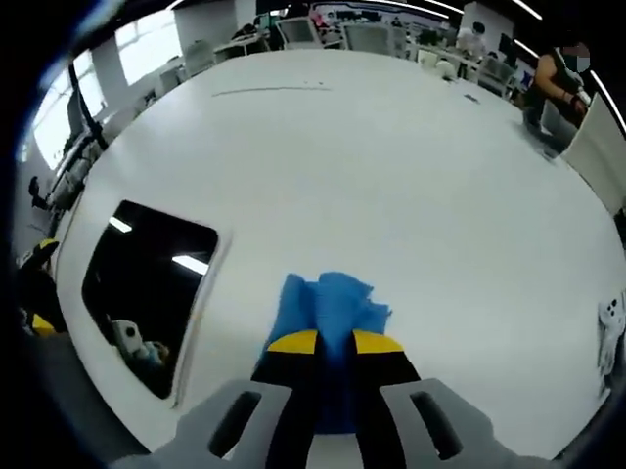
Depth estimate for pixel (459,129), please. (Unit: cm) Round it. Leave out the unit. -> 26
How far back from the lens is pixel (374,73), in cm? Round it. Leave out the unit. -> 39
If I'm looking through this camera, how far away is the blue cloth near (333,305), in cm? Round it. Leave out the unit. -> 11
From this vantage point, how far off is pixel (273,177), in cm? Round it. Leave out the unit. -> 19
What is the depth value of pixel (239,295), in cm? Round it. Leave out the unit. -> 13
